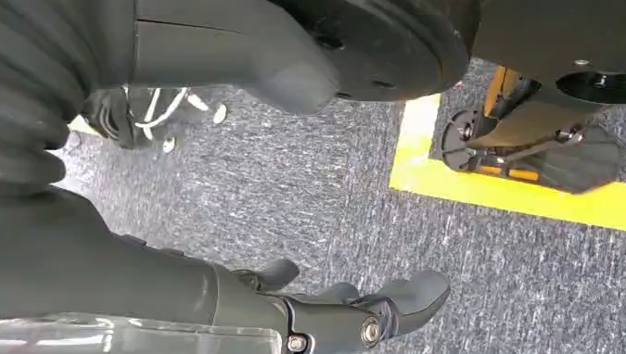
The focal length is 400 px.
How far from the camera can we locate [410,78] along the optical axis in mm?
135

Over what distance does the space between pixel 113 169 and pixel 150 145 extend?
186mm

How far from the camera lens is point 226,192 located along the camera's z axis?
0.924 metres

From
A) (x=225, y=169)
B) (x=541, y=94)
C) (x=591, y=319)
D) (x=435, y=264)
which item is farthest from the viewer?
(x=225, y=169)

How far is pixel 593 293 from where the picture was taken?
0.482 metres

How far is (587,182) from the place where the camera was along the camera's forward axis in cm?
49.3

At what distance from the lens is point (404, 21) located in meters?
0.104

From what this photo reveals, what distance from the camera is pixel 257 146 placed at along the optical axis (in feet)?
2.901

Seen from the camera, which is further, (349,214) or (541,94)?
(349,214)

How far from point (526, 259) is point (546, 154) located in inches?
5.78

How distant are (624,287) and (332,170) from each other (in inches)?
18.81

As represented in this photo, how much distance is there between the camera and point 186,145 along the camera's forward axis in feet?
3.373

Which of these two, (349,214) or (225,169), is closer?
(349,214)

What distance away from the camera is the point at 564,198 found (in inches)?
20.39

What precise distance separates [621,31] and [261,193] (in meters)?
0.749

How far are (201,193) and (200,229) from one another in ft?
0.280

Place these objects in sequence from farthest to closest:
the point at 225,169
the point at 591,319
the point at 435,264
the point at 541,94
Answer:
the point at 225,169 → the point at 435,264 → the point at 591,319 → the point at 541,94

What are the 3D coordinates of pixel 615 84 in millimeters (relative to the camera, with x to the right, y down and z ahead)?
(169, -52, 213)

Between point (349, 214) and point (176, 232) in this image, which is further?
point (176, 232)

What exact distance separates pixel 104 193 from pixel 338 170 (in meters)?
0.824

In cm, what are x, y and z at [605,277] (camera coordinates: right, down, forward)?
(36.8, 12.7, 47.7)

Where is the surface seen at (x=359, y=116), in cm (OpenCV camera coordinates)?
(8.6, -11.2, 73.9)

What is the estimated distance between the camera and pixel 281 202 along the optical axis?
82.2 centimetres
